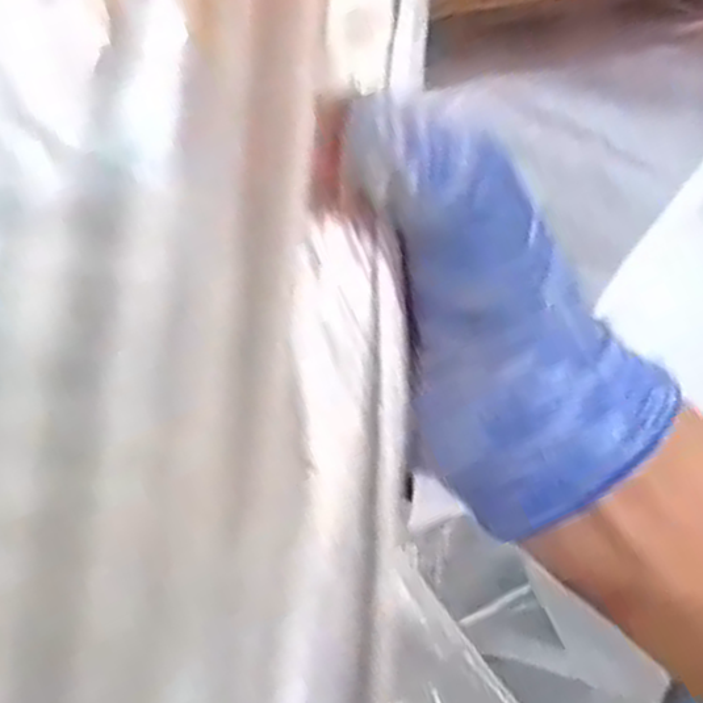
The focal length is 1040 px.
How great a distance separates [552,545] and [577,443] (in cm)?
3.4

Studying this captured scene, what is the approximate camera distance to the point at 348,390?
20.9 cm

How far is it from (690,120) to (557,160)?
0.267 feet

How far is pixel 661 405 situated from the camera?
0.806 feet

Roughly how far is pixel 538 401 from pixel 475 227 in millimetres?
46

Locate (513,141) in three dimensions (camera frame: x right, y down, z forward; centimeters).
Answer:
(9.3, -12.1, 59.0)

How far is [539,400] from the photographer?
0.765 ft

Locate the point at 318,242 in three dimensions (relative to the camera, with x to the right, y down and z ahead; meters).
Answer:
(-0.007, -0.022, 0.206)

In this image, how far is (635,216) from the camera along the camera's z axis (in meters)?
0.556

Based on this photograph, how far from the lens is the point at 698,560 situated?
0.819 feet

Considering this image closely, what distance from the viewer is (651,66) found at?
61.5 cm

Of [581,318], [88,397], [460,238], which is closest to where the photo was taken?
[88,397]

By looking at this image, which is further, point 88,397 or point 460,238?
point 460,238

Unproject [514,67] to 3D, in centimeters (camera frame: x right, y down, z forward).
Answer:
(9.9, -17.3, 61.9)

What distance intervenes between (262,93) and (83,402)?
0.069 metres

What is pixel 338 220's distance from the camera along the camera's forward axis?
20.8 cm

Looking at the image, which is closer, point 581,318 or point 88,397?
point 88,397

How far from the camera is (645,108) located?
1.950ft

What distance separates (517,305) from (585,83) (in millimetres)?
433

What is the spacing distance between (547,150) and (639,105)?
6.4cm

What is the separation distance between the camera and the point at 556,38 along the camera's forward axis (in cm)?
63.4

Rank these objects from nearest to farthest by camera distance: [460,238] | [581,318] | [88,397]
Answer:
[88,397] → [460,238] → [581,318]
